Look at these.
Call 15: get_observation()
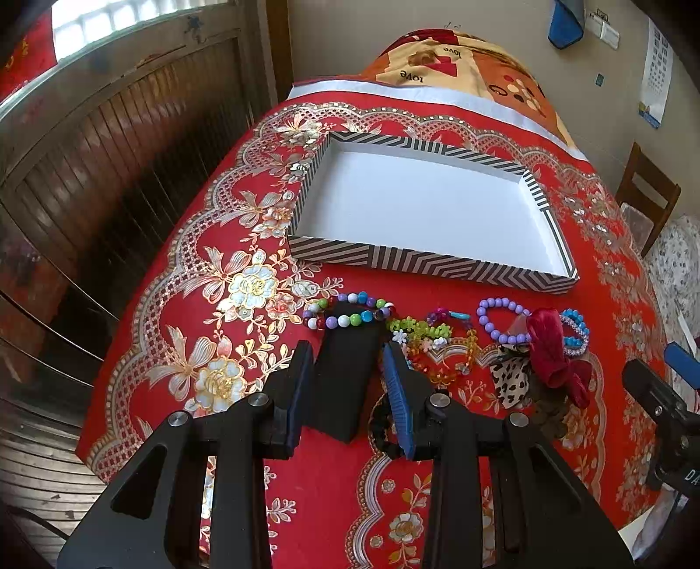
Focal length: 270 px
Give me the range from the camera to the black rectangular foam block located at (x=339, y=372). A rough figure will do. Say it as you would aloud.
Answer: Nineteen centimetres.
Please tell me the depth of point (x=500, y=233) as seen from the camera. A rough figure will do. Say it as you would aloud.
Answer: Thirty centimetres.
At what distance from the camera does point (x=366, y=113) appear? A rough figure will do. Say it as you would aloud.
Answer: Forty-two centimetres.
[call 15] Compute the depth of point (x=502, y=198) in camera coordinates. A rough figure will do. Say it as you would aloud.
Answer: Thirty-four centimetres.
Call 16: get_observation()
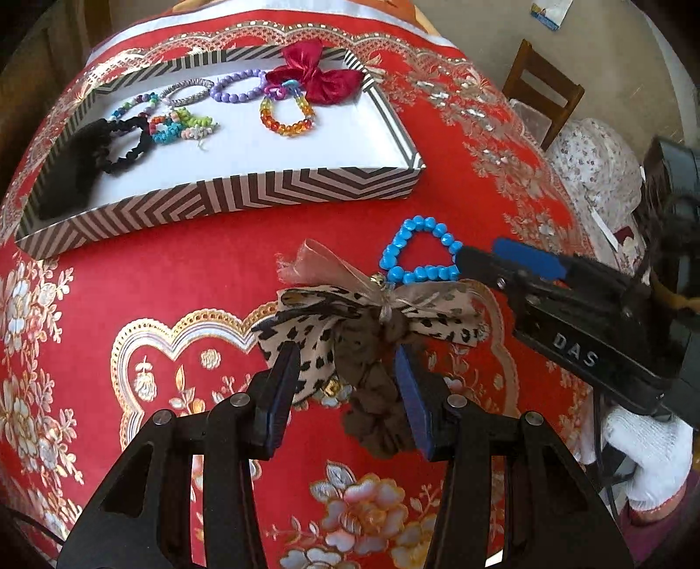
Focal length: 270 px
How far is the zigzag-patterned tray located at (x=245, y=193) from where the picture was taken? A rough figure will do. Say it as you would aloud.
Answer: Fifteen centimetres.
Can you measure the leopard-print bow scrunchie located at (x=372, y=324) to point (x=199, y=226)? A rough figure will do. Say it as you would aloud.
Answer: Thirteen centimetres.
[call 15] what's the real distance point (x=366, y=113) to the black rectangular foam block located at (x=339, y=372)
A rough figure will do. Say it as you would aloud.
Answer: Forty-four centimetres.
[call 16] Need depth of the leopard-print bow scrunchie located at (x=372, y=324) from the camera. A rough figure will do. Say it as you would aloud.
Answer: Fourteen centimetres.
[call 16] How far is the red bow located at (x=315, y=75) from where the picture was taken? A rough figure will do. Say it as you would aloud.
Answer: Twenty-one centimetres.
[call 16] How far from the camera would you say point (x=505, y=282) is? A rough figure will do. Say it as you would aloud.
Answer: Twelve centimetres.
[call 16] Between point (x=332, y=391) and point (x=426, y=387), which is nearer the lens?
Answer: Point (x=426, y=387).
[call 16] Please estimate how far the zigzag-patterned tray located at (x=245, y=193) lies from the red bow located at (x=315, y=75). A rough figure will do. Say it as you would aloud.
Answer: Eighteen centimetres.
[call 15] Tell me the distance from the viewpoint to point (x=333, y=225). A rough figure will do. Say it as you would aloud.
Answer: Thirty centimetres.
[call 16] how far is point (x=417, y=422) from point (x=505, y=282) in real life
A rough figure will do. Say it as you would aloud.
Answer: Nine centimetres.
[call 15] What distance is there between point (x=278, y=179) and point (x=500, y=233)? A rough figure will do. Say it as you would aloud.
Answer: Thirty-one centimetres.
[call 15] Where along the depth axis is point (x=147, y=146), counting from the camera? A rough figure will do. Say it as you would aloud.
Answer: Thirty-two centimetres.
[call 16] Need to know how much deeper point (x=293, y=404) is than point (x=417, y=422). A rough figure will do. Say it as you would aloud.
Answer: Six centimetres.
